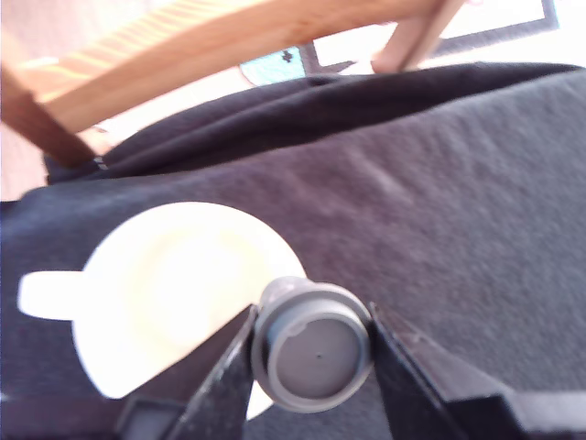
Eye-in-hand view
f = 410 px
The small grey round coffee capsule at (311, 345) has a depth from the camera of 0.109 m.
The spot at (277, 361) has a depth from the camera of 0.107 m.
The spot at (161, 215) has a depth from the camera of 0.219 m.
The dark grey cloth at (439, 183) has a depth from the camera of 0.263 m.
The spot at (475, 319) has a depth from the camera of 0.268 m.
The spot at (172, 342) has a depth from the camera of 0.223 m.
